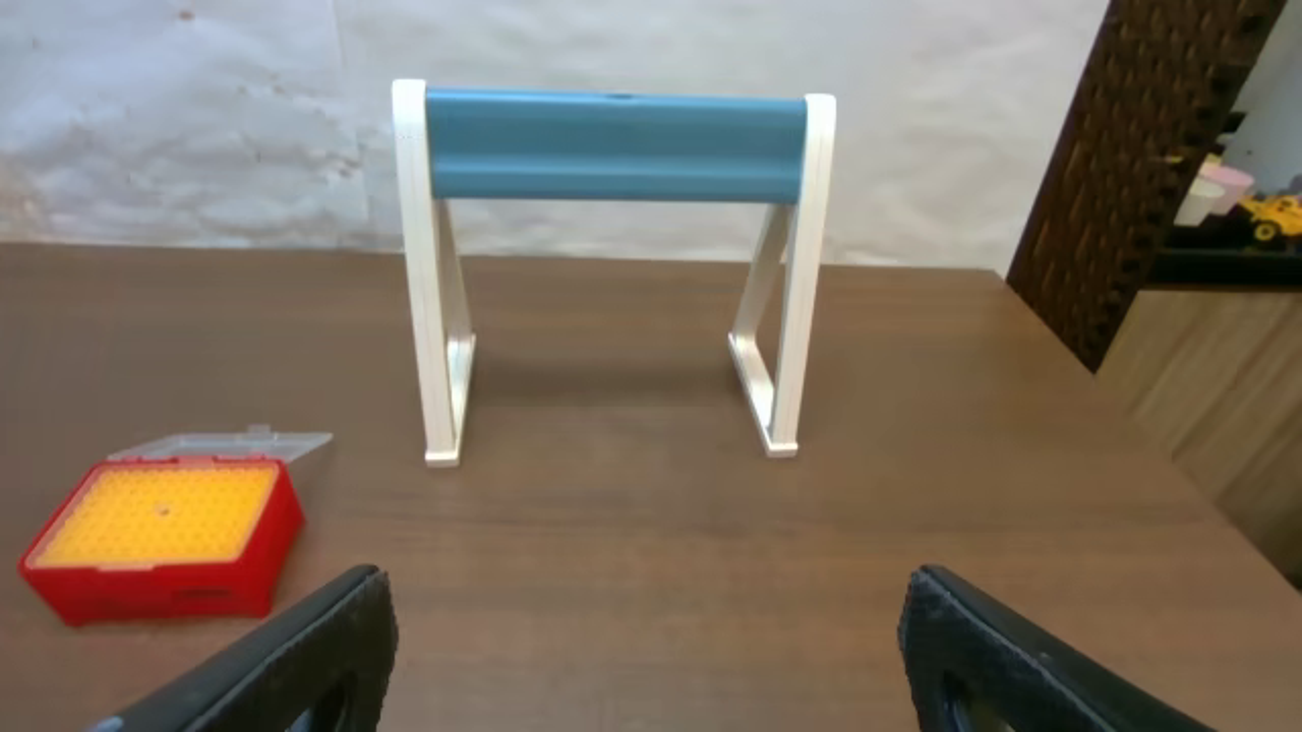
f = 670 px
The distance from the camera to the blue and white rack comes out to 44.4 centimeters.
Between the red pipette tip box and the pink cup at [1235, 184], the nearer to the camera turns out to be the red pipette tip box.
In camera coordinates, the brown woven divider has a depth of 78.0 centimeters.
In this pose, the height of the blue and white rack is 26.6 centimeters.
